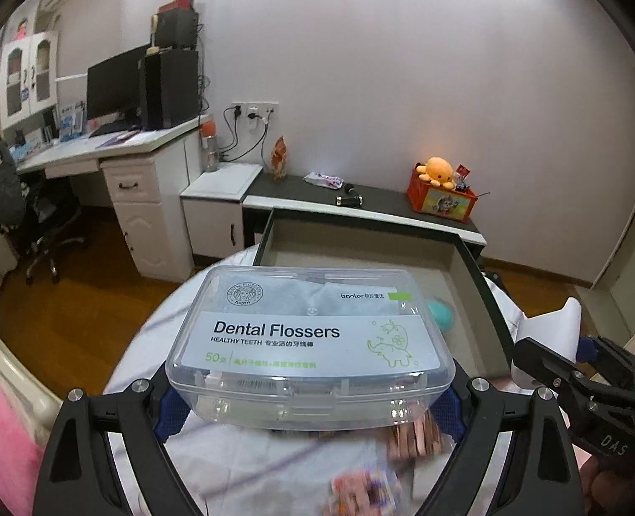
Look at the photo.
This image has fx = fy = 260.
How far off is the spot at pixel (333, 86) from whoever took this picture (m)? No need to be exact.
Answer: around 1.04 m
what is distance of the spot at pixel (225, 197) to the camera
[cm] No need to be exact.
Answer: around 104 cm
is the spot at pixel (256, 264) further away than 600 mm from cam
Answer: no
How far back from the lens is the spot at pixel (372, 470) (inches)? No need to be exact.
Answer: around 6 in
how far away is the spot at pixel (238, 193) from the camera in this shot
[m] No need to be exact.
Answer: around 1.07 m
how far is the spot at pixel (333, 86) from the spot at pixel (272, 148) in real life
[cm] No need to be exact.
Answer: around 46 cm
